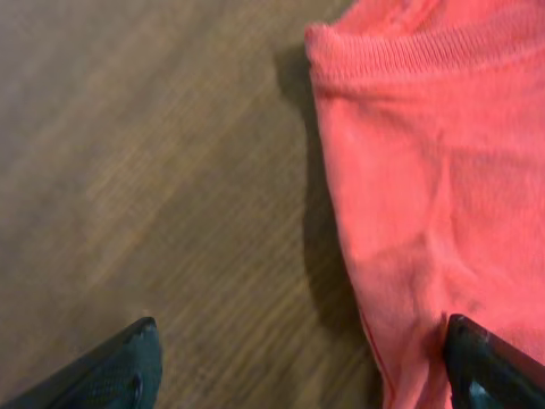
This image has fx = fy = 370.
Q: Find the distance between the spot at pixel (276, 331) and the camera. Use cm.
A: 11.8 cm
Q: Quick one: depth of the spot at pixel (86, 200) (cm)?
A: 14.3 cm
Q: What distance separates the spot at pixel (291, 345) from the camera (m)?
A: 0.116 m
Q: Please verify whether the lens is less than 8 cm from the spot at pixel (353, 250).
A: no
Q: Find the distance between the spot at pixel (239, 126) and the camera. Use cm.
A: 13.4 cm
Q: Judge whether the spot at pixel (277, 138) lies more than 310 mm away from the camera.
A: no
